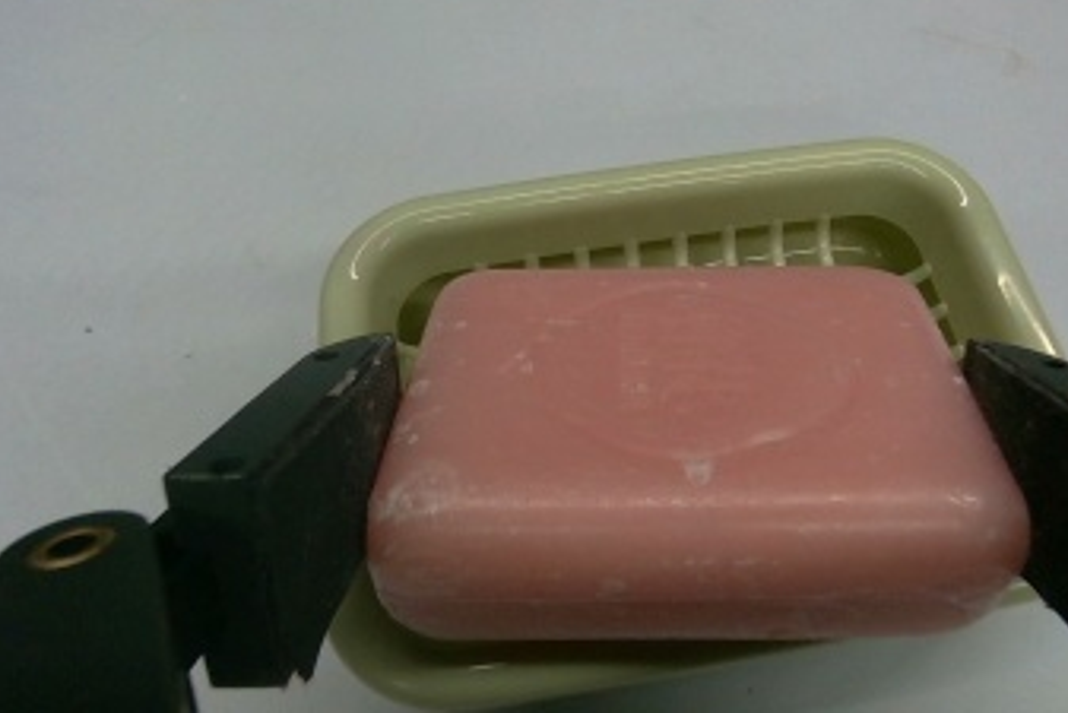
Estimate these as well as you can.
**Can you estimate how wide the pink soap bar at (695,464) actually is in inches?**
1.8

